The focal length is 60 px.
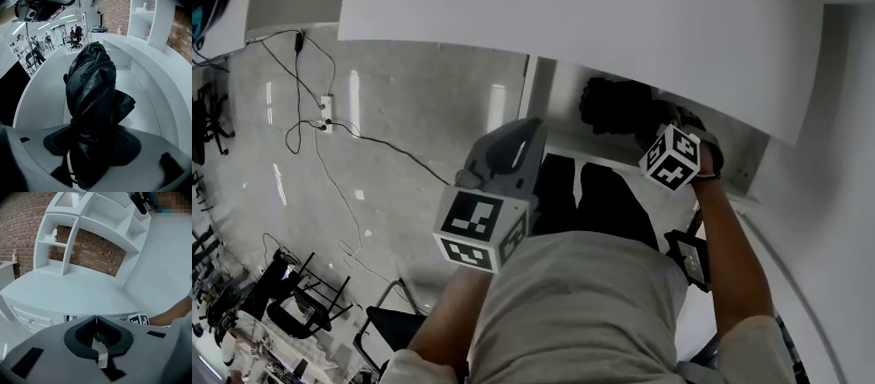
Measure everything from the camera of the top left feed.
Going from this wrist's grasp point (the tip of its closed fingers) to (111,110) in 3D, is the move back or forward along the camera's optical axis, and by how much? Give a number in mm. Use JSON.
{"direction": "back", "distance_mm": 36}

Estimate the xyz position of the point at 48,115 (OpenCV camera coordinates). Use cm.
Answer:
(-8.5, 3.5, 7.9)

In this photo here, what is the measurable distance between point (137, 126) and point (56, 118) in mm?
191

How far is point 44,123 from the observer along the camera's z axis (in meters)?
0.07

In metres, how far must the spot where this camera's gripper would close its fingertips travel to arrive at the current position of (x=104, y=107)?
0.06

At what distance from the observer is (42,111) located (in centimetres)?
6.6

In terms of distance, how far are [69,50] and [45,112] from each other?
3029 mm

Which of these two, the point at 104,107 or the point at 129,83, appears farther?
the point at 129,83

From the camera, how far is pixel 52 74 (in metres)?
0.10

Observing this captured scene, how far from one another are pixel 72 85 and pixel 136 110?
0.16m

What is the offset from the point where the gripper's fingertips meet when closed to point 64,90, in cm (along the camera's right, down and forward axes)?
(-7.9, -7.0, 5.0)

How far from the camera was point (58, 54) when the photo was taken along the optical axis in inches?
4.87

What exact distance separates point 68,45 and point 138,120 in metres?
4.54

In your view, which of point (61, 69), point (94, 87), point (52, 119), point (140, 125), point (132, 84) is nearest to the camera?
point (94, 87)

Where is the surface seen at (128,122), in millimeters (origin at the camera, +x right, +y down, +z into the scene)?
(80, 63, 120)

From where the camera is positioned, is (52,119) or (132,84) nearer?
(52,119)

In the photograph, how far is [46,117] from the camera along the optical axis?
0.07 m

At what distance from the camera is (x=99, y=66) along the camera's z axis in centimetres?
6.5

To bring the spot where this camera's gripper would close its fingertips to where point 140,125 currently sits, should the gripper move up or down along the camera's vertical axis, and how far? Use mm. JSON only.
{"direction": "down", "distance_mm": 21}

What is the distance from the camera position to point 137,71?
18.1 cm

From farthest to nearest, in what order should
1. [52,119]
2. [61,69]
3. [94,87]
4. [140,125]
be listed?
[61,69]
[140,125]
[52,119]
[94,87]

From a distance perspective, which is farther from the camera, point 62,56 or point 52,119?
point 62,56

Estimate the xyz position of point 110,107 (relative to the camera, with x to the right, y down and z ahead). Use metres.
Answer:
(0.017, 0.015, 0.068)

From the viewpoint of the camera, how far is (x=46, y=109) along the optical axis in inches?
3.01

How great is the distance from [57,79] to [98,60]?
11.5 cm

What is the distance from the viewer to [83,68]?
2.62 inches

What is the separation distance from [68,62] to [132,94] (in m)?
0.25
